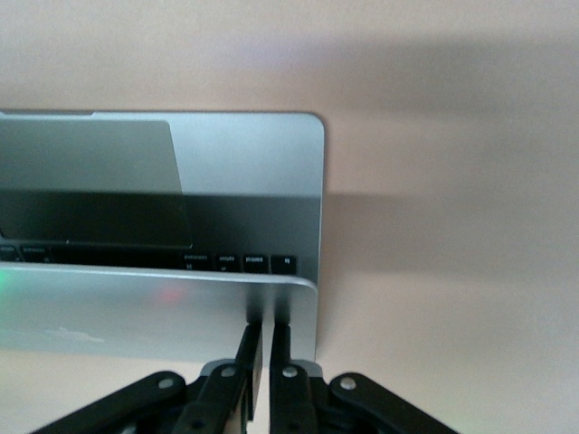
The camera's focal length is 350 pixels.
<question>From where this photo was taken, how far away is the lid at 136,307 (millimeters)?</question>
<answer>173</answer>
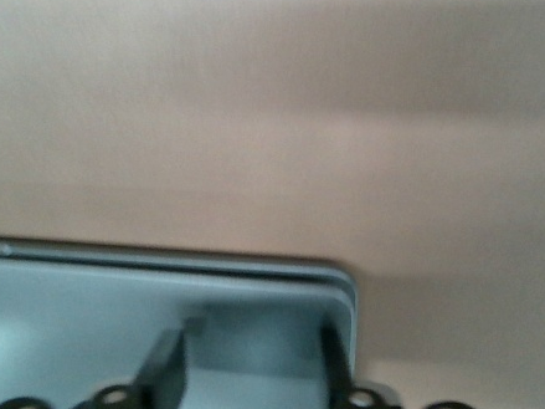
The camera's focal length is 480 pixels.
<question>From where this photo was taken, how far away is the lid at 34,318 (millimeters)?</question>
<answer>191</answer>
